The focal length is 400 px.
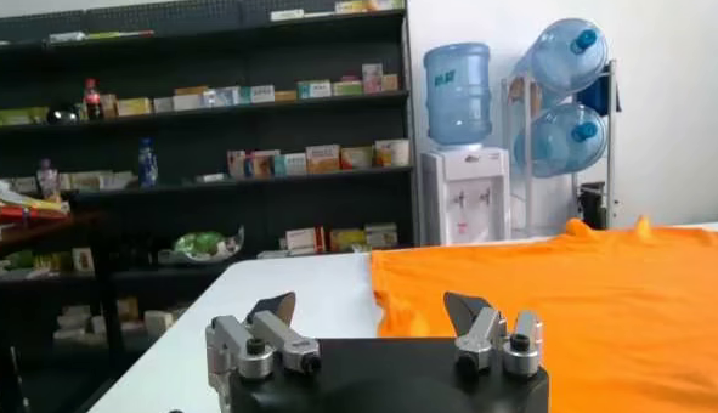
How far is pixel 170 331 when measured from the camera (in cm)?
46.0

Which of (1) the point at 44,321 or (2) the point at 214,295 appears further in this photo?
(1) the point at 44,321

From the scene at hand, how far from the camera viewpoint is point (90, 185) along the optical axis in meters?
1.85

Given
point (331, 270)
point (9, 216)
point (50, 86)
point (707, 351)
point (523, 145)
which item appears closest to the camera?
point (707, 351)

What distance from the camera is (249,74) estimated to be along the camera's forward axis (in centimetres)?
185.6

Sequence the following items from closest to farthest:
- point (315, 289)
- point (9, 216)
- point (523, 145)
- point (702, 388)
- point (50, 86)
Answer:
point (702, 388) → point (315, 289) → point (9, 216) → point (523, 145) → point (50, 86)

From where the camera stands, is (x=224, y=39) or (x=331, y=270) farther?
(x=224, y=39)

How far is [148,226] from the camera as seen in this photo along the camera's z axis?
1961 mm

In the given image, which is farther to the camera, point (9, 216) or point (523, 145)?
point (523, 145)

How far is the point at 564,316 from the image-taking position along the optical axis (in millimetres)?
416

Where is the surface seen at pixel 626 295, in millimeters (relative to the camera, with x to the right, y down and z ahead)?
(297, 99, 445)

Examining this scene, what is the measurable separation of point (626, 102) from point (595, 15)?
1.410 ft

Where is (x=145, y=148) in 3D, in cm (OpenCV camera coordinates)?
(-93.0, -25.0, 172.1)

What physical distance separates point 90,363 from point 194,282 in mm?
570

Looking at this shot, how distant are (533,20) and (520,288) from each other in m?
1.76

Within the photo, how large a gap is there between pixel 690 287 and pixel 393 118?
1540mm

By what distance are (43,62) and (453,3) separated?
1.87 metres

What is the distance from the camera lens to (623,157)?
6.416 feet

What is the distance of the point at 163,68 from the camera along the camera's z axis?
6.073ft

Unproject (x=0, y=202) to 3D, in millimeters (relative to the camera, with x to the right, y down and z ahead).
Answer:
(-1270, -15, 1386)

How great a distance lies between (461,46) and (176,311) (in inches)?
67.22

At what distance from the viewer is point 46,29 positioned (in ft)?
5.91

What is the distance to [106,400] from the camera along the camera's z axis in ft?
1.11
